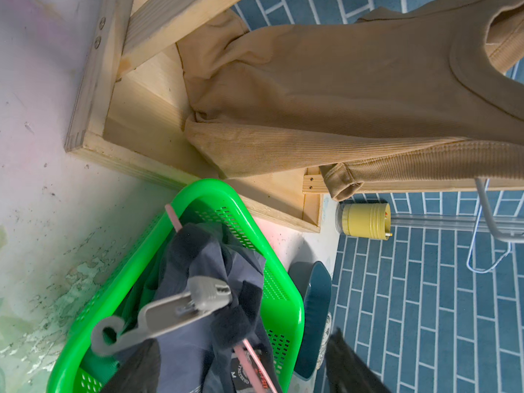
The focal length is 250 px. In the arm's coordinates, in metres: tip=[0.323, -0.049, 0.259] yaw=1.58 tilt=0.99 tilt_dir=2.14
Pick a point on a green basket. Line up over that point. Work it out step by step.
Green basket: pixel (209, 201)
Where the gripper would land: (45, 253)
Error right in the picture ≈ 0.149 m
Error up in the picture ≈ 0.048 m
Picture right, in the arm's axes = (cos(yaw), sin(yaw)) = (cos(1.58), sin(1.58)) = (-0.009, 1.000)
Picture up, in the arm's axes = (-sin(yaw), cos(yaw)) = (-1.000, -0.009)
Move = error right · picture right + error up · picture up = 0.149 · (-0.009, 1.000) + 0.048 · (-1.000, -0.009) = (-0.049, 0.149) m
New position = tip + move = (0.323, -0.049) + (-0.049, 0.149) = (0.274, 0.100) m
Distance to move = √((-0.049)² + 0.149²) = 0.157 m
Already lined up (within 0.02 m)? 0.157 ≥ 0.02, so no
